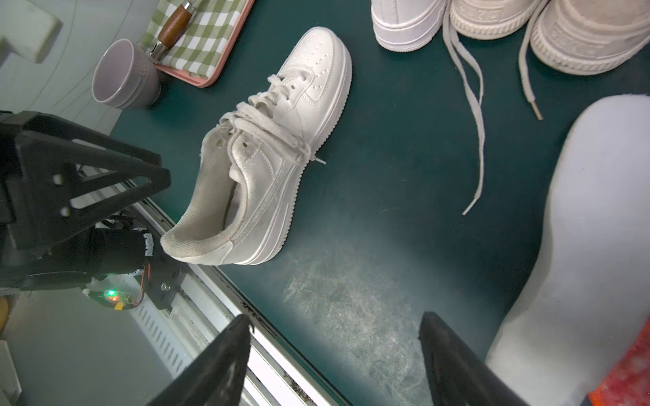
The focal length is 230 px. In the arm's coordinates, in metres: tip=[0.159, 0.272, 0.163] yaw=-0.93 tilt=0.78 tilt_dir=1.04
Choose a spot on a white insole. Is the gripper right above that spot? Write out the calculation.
White insole: pixel (580, 246)
Spot straight below the gripper: (383, 289)
Gap right in the picture ≈ 0.147 m
Gap up in the picture ≈ 0.037 m
Picture right, in the arm's axes = (cos(yaw), sin(yaw)) = (cos(-0.93), sin(-0.93)) = (0.598, -0.802)
Picture up, in the arm's axes = (-sin(yaw), cos(yaw)) = (0.802, 0.598)
Move = gap right × picture right + gap up × picture up = 0.147 × (0.598, -0.802) + 0.037 × (0.802, 0.598) = (0.118, -0.096) m
New position = tip + move = (0.159, 0.272) + (0.118, -0.096) = (0.277, 0.176) m
Distance to move = √(0.118² + (-0.096)²) = 0.152 m
Lined up (within 0.02 m)? 0.152 ≥ 0.02, so no
